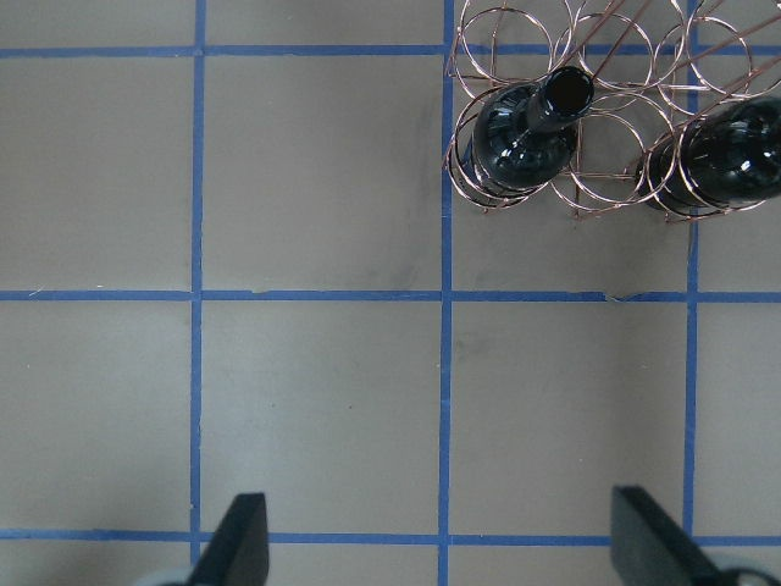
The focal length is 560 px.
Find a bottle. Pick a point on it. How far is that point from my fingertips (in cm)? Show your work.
Where the fingertips would meet: at (436, 501), depth ≈ 16.0 cm
Bottle: at (525, 134), depth ≈ 35.5 cm
Forward = object depth − fingertip depth = 35.5 − 16.0 = 19.5 cm
Right of the fingertips ≈ 7.0 cm
Down from the fingertips ≈ -15.7 cm
Total distance = √(forward² + right² + down²) = √(19.5² + 7.0² + (-15.7)²) = 26.0 cm
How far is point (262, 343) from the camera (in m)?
0.55
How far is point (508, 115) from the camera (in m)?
0.37
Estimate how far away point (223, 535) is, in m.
0.12
